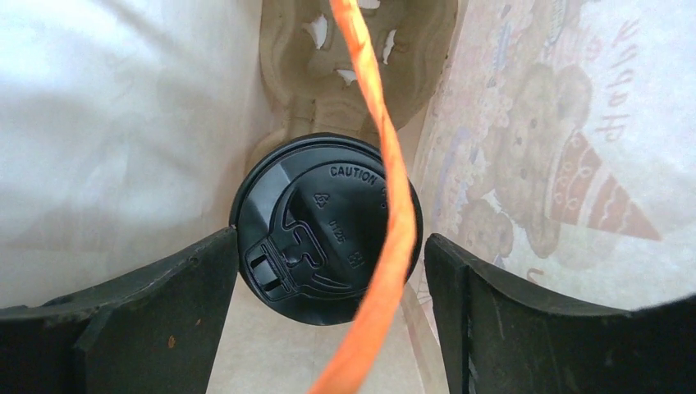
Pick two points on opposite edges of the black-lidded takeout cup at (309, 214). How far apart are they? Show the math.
Actual size ~ 7.9 cm
Opposite edges: (285, 316), (330, 134)
Size in the image = sqrt((330 - 285)**2 + (316 - 134)**2) = 187 px
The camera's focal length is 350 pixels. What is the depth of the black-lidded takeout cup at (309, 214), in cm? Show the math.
Distance = focal length * actual size / size in the image = 350 * 7.9 / 187 = 14.8 cm
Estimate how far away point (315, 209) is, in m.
0.14
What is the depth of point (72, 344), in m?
0.06
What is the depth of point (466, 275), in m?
0.10
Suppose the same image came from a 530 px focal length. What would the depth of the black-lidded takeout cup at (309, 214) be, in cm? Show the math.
Distance = focal length * actual size / size in the image = 530 * 7.9 / 187 = 22.4 cm
